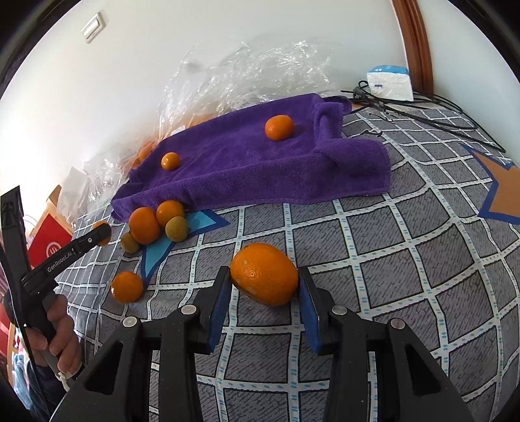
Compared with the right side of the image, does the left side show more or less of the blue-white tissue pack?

less

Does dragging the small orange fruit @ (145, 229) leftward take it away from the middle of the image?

yes

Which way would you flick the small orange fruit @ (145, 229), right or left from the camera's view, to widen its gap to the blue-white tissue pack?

left

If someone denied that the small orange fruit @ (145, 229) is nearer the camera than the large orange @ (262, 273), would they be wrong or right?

right

